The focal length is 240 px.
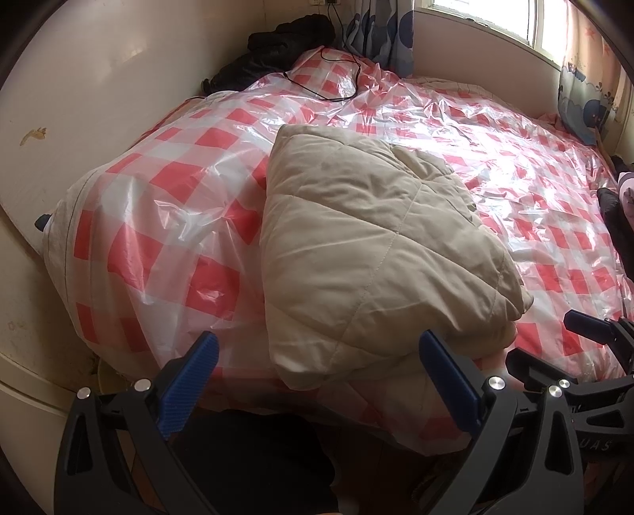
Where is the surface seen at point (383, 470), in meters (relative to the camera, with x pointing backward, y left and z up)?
(-0.475, -0.182, -0.564)

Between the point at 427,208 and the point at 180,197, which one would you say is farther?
the point at 180,197

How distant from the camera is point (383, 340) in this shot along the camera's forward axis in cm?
15.5

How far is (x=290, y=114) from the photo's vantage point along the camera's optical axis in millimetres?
521

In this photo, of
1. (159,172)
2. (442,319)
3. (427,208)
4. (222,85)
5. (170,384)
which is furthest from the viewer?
(222,85)

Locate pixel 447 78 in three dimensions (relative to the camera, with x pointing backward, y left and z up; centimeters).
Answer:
(-82.8, -65.7, 93.9)

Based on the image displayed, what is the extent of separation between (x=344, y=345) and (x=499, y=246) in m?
0.169

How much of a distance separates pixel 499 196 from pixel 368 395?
1.536ft

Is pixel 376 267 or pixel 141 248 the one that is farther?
pixel 141 248

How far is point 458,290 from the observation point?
6.31 inches

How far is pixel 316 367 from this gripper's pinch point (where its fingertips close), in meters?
0.042

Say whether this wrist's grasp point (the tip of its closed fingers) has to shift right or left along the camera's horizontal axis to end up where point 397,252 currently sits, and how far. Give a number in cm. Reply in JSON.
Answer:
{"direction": "right", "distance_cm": 5.8}

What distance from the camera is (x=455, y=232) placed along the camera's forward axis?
18.4cm

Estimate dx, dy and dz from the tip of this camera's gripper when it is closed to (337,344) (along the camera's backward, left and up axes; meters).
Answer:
(-0.025, -0.014, -0.018)

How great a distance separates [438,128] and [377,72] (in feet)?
1.207

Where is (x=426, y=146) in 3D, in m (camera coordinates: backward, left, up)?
(-0.532, -0.281, 0.303)

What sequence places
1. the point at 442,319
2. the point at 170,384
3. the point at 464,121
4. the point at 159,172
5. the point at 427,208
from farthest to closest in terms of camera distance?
the point at 464,121, the point at 159,172, the point at 427,208, the point at 442,319, the point at 170,384

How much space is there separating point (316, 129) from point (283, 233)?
0.561ft

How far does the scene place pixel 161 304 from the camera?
209mm

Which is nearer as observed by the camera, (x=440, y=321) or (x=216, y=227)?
(x=440, y=321)

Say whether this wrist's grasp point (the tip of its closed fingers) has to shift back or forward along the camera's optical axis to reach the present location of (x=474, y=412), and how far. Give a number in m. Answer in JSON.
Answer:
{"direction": "back", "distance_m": 0.073}

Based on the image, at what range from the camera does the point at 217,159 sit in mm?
299

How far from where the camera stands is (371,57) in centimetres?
80.2

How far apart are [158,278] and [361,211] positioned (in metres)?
0.206

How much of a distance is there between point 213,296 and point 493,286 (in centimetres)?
27.2

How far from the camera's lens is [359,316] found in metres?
0.154

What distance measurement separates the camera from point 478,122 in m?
0.656
